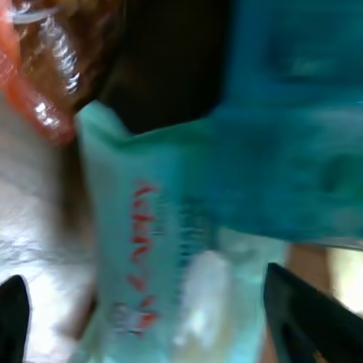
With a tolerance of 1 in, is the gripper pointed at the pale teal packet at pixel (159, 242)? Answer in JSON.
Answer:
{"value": true}
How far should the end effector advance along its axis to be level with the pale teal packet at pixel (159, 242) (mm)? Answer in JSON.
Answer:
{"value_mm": 11}
